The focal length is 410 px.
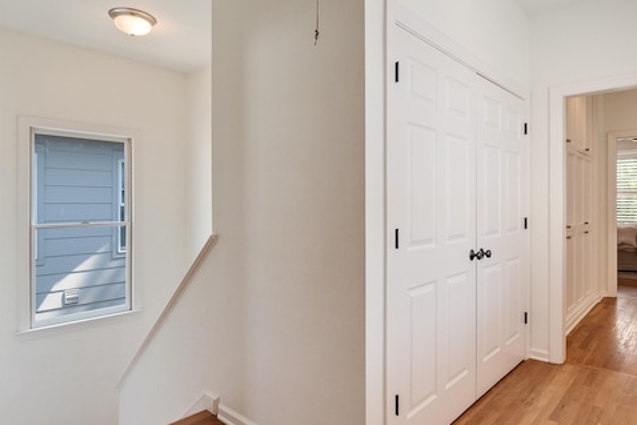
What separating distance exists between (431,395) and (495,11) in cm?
243

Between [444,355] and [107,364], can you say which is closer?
[444,355]

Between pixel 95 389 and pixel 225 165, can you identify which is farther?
pixel 95 389

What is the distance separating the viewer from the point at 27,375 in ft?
12.4

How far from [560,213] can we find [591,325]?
1648 millimetres

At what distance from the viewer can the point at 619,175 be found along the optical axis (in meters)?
8.38

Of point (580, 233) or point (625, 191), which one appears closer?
point (580, 233)

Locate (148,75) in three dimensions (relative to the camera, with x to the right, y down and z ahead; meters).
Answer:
(-1.80, -1.47, 4.54)

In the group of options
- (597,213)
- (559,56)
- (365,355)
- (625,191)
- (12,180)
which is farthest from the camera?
(625,191)

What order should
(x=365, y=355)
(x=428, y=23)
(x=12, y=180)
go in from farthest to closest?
(x=12, y=180), (x=428, y=23), (x=365, y=355)

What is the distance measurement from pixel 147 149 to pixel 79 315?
69.5 inches

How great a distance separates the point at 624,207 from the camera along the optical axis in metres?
8.32

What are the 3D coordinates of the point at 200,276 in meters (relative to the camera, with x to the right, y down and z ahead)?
(-0.70, 0.38, 2.54)

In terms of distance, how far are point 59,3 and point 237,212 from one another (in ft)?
7.67

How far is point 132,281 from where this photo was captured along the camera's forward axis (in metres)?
4.47

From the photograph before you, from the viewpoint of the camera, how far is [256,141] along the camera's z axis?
2187mm

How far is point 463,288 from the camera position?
229 centimetres

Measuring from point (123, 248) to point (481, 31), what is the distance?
12.9ft

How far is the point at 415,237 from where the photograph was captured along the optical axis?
1.92 metres

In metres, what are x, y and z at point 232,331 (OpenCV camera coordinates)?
(-0.47, 0.65, 2.32)

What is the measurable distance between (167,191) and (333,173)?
3409 mm

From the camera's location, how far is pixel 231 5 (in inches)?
93.6

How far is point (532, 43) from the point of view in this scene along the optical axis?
3.16 m
